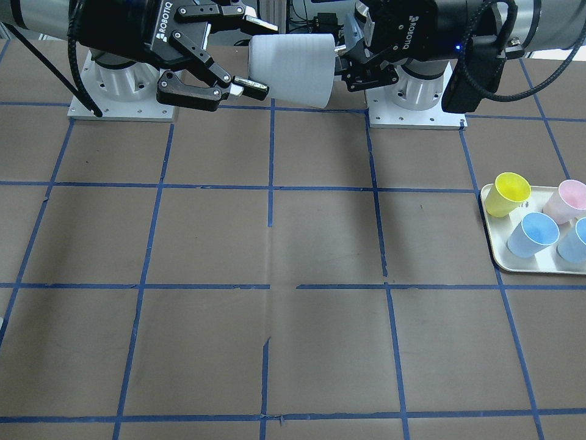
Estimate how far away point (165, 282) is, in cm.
84.4
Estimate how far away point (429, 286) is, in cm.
86.7
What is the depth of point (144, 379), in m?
0.752
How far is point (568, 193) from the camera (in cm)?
93.8
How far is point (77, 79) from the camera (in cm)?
110.1
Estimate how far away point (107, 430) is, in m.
0.713
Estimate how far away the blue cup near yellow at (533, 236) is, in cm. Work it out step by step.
Edges: (517, 255), (549, 217)
Physical size: about 9.9 cm
Size in the image = sqrt((549 - 517)^2 + (255 - 217)^2) = 50 px
Focal length: about 430 px
Distance from the camera = focal length * physical size / size in the image = 430 * 9.9 / 50 = 85.1 cm
